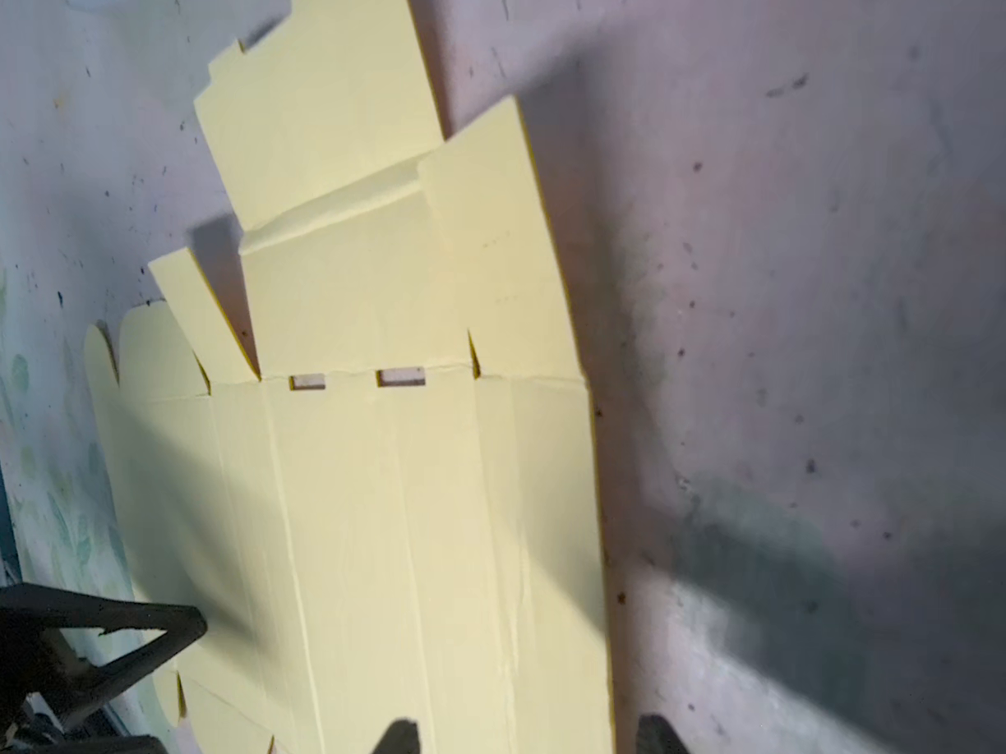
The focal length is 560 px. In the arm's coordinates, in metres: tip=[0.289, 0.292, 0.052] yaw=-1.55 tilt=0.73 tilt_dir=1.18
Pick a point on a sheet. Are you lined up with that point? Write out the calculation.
Sheet: pixel (400, 512)
Going straight down, the gripper lands at: (621, 646)
Offset right in the image: about -0.069 m
Offset up in the image: about 0.015 m
Image right, in the arm's axes = (cos(yaw), sin(yaw)) = (cos(-1.55), sin(-1.55)) = (0.021, -1.000)
Image up, in the arm's axes = (-sin(yaw), cos(yaw)) = (1.000, 0.021)
Move = offset right * image right + offset up * image up = -0.069 * (0.021, -1.000) + 0.015 * (1.000, 0.021) = (0.014, 0.069) m
New position = tip + move = (0.289, 0.292) + (0.014, 0.069) = (0.303, 0.361) m
Distance to move = sqrt(0.014^2 + 0.069^2) = 0.070 m
Lined up (within 0.02 m)? 0.070 >= 0.02, so no
